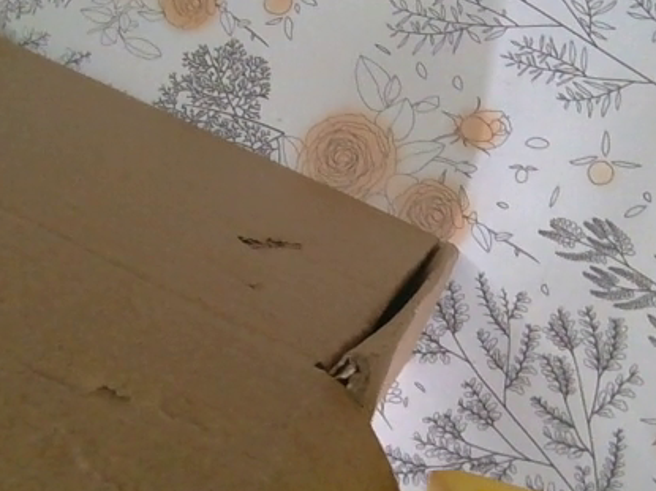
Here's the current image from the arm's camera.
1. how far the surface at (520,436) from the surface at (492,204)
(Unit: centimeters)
8.9 cm
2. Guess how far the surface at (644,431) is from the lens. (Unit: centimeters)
22.6 cm
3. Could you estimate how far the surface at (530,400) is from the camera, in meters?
0.234 m
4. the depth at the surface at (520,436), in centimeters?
23.3 cm
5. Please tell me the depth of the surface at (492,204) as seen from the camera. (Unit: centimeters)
24.6 cm
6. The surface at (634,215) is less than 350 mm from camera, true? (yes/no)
yes
